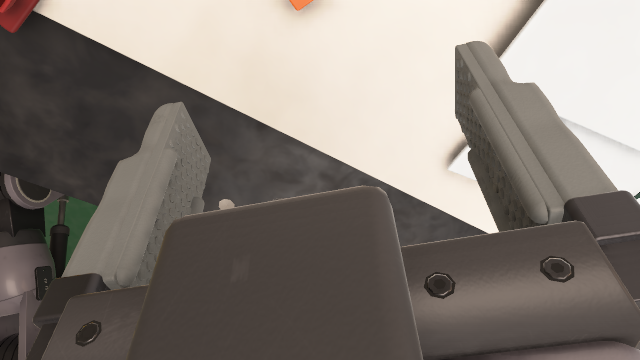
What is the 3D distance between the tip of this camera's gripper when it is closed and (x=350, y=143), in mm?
247

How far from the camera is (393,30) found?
328 mm

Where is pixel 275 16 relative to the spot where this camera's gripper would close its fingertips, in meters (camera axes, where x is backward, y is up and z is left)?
(-0.163, 0.095, 0.034)

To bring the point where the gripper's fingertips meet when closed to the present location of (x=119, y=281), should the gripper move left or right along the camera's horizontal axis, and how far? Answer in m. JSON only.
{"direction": "left", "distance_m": 0.047}

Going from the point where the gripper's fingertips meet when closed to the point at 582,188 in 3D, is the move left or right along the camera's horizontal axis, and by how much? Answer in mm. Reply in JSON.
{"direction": "right", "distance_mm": 53}

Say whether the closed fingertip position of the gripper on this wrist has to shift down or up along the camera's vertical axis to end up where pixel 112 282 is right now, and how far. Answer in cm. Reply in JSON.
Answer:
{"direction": "down", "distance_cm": 5.0}

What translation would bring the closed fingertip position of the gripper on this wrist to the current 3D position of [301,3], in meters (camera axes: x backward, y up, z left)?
(-0.139, 0.095, 0.013)

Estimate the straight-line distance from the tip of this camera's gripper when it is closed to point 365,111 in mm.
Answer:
228

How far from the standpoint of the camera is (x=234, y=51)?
1.104ft

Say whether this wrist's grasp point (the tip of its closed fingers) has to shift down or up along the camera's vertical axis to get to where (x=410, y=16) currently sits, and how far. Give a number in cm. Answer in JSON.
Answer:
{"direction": "up", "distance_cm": 9.6}

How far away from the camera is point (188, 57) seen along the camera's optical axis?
33.9cm

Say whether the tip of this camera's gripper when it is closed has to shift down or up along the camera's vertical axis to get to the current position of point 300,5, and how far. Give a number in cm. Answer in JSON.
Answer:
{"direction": "up", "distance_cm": 9.4}

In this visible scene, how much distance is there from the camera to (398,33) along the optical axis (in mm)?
330

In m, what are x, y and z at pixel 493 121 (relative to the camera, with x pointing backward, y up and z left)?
(-0.110, 0.015, -0.044)

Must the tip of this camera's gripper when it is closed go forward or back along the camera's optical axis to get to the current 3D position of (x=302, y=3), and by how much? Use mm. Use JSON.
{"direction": "forward", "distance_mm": 139}

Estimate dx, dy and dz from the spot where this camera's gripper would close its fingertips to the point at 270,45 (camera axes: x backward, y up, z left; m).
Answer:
(-0.178, 0.078, 0.039)

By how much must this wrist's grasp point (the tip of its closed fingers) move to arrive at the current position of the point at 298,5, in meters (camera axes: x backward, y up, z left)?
(-0.140, 0.094, 0.015)
